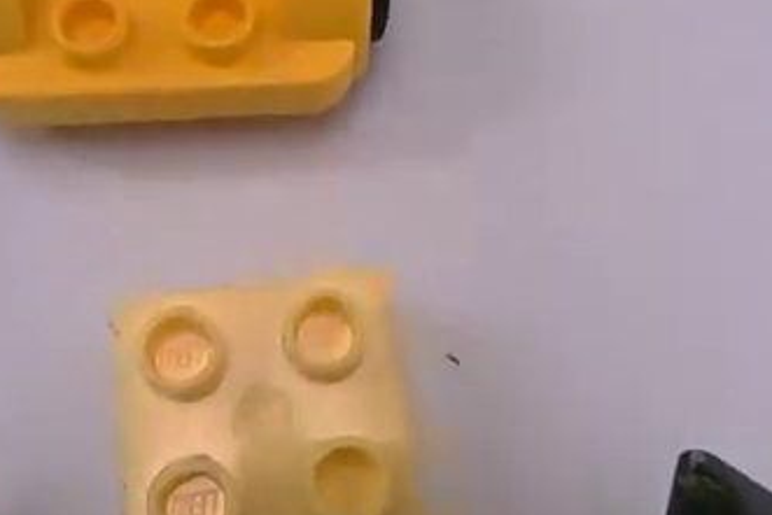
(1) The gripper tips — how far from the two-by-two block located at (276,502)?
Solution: about 5 millimetres
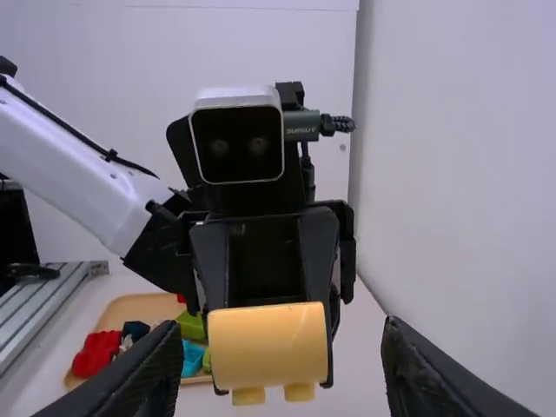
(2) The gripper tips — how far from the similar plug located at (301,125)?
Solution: about 108 millimetres
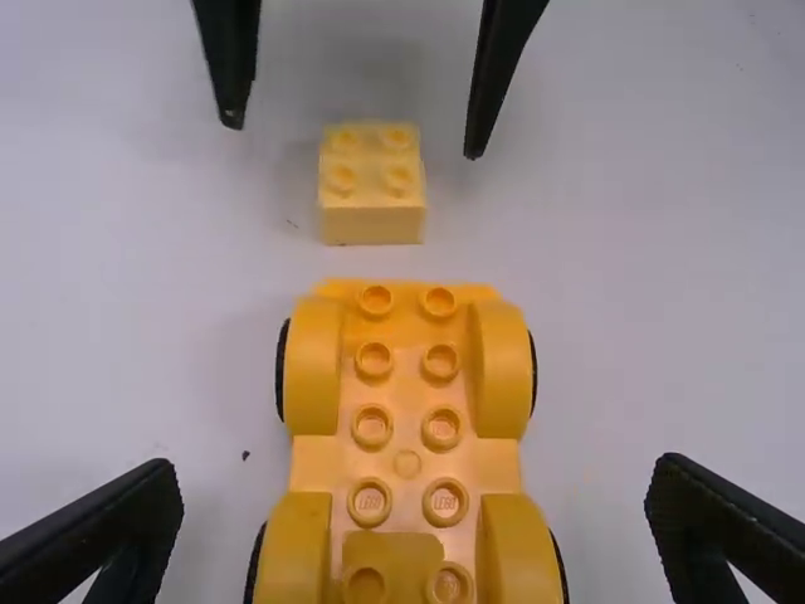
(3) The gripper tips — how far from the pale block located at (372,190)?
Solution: about 88 millimetres
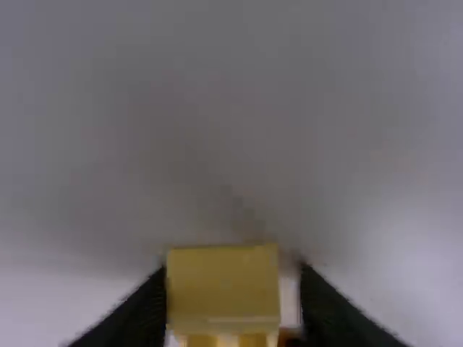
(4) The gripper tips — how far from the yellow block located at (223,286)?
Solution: about 14 millimetres
